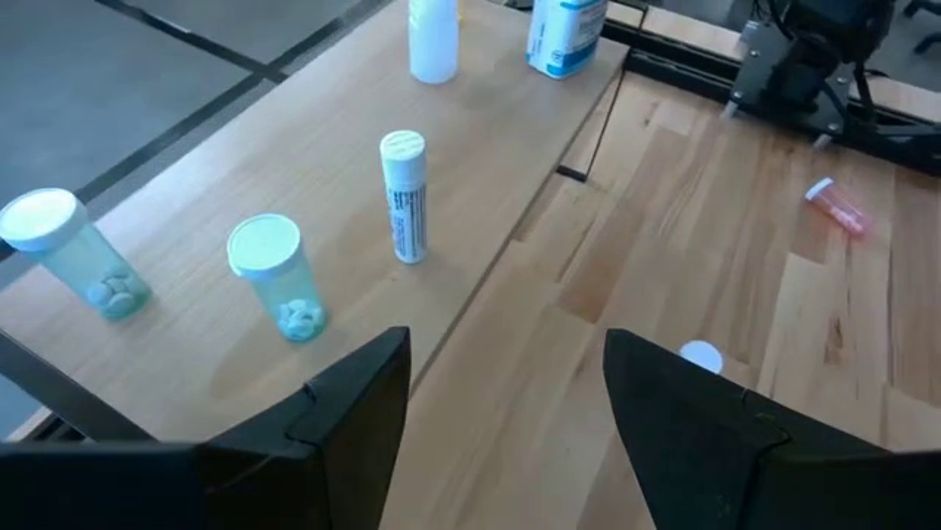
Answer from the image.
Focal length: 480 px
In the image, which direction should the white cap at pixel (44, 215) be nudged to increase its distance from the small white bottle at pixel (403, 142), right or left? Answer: left
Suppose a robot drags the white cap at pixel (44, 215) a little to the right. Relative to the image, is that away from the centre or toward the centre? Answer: toward the centre
